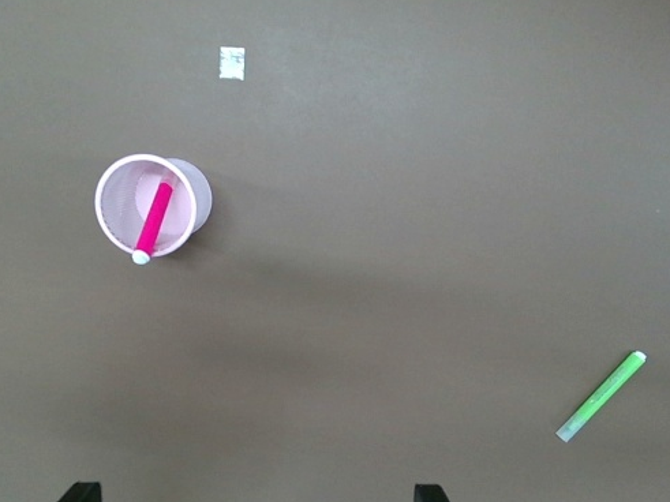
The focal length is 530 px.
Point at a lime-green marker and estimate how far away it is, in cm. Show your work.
Location: (627, 368)
Edges: (560, 438), (642, 353)
Apparent size = sqrt((642 - 560)**2 + (438 - 353)**2) = 118 px
Real size ~ 13.0 cm
Depth = focal length * real size / apparent size = 530 * 13.0 / 118 = 58.4 cm
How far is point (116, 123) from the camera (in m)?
0.543
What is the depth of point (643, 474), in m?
0.626
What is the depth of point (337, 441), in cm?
62.8
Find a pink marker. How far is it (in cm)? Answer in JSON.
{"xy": [142, 255], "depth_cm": 46.7}
